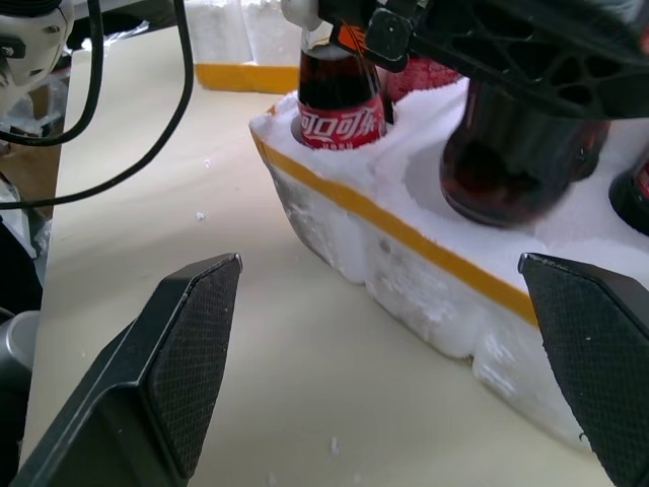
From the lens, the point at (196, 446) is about 70 mm away.
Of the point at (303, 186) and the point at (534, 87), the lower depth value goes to the point at (534, 87).
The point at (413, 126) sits 235 mm from the camera.
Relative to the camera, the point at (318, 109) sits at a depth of 214 mm.
